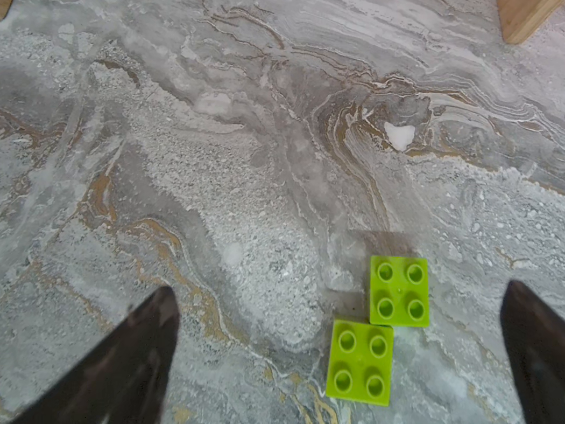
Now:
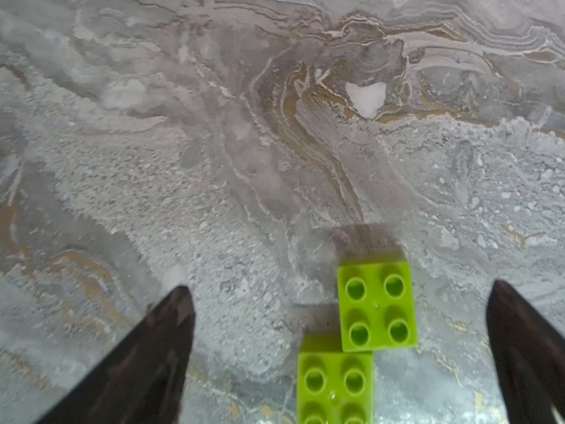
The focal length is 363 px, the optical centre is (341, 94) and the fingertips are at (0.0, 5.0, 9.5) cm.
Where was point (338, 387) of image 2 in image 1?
[364, 350]
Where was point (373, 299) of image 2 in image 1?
[397, 283]
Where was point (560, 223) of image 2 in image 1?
[540, 253]
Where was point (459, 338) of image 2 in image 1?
[458, 336]
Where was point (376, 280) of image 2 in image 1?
[401, 268]
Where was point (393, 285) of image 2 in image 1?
[414, 273]
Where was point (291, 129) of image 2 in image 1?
[340, 150]
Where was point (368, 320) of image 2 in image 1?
[392, 299]
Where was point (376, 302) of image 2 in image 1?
[399, 287]
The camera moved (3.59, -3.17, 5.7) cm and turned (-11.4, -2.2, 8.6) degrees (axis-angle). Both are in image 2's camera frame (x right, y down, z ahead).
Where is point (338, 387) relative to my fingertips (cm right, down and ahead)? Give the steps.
Match in image 1: (364, 350)
Lens distortion: small
Corrected for the turn = (364, 350) rotated by (11.4, 2.2, -8.6) degrees = (404, 249)
Shift in y = 249 − 387 = -138 px
Pixels from centre = 249 − 94 = 155 px
Depth = (focal length × move down − pixels from centre × move ahead) ÷ shift = (363 × (-3.17) − 155 × 5.7) ÷ (-138) = (-1150.71 − 883.5) ÷ (-138) = -2034.21 ÷ (-138) = 14.7 cm
Right of the camera ≈ -0.1 cm
Down from the camera ≈ 11.1 cm
From the fingertips = (right, down, depth) − fingertips = (-0.1, 11.1, 14.7) − (0.0, 5.0, 9.5) = (-0.1, 6.1, 5.2) cm
Between the fingers? no
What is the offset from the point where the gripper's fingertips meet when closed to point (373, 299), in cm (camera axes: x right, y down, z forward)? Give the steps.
Match in image 1: (397, 283)
Lens distortion: small
Corrected for the turn = (397, 283) rotated by (11.4, 2.2, -8.6) degrees = (427, 190)
Shift in y = 190 − 299 = -109 px
Pixels from centre = 190 − 94 = 96 px
Depth = (focal length × move down − pixels from centre × move ahead) ÷ shift = (363 × (-3.17) − 96 × 5.7) ÷ (-109) = (-1150.71 − 547.2) ÷ (-109) = -1697.91 ÷ (-109) = 15.6 cm
Right of the camera ≈ 1.4 cm
Down from the camera ≈ 8.2 cm
From the fingertips = (right, down, depth) − fingertips = (1.4, 8.2, 15.6) − (0.0, 5.0, 9.5) = (1.4, 3.2, 6.1) cm
Between the fingers? no
